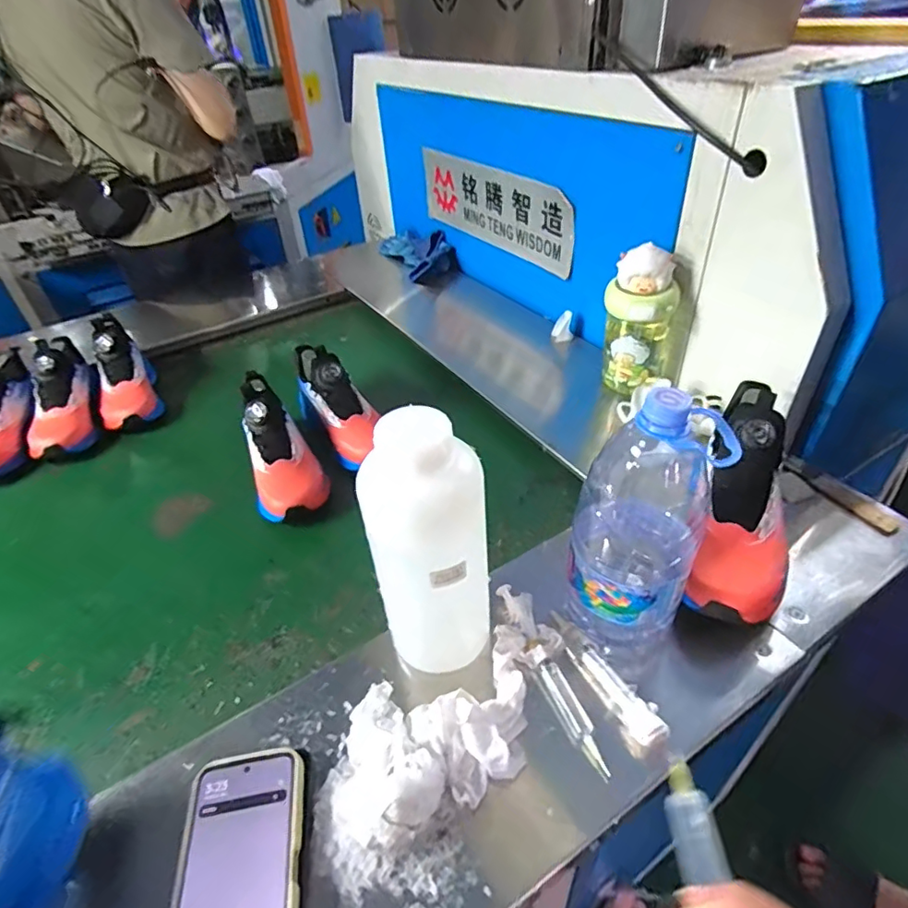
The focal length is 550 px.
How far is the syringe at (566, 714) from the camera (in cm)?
46.8
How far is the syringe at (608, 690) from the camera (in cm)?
48.3
